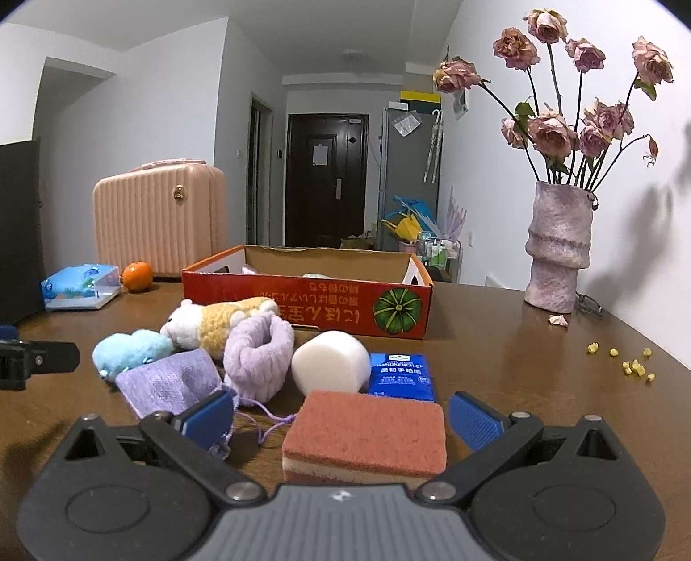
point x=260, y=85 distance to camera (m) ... 3.42
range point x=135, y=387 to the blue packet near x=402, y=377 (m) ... 0.22
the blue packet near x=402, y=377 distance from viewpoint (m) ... 0.27
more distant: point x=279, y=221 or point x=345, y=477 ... point x=279, y=221
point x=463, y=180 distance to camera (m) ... 2.10
